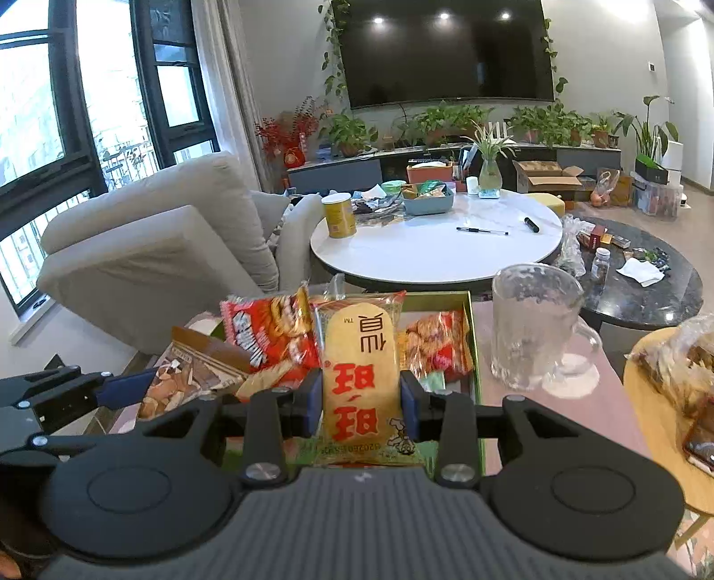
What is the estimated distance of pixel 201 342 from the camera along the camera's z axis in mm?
174

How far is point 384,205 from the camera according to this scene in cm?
108.3

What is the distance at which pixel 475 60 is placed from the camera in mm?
1885

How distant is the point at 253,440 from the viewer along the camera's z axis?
6.6 centimetres

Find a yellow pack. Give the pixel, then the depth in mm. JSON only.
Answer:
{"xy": [359, 379], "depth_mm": 128}

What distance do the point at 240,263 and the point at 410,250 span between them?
411 millimetres

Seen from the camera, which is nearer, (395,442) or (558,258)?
(395,442)

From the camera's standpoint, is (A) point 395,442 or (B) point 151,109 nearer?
(A) point 395,442

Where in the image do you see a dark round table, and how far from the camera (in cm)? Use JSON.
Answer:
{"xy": [645, 305], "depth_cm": 58.5}

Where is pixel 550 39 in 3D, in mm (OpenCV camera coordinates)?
(1435, -1963, 1660)

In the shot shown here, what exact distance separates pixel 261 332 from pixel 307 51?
250.4 cm

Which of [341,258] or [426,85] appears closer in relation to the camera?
[341,258]

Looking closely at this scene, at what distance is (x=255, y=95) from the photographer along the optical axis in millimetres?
2167

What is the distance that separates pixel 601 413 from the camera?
23.9cm

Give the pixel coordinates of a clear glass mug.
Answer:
[538,326]

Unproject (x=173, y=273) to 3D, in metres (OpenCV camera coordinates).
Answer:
(-0.339, -0.038, 0.527)

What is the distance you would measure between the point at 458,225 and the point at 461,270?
26.6cm

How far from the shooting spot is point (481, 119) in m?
2.09

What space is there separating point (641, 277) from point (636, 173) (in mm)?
1988

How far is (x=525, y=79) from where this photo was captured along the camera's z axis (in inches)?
74.81
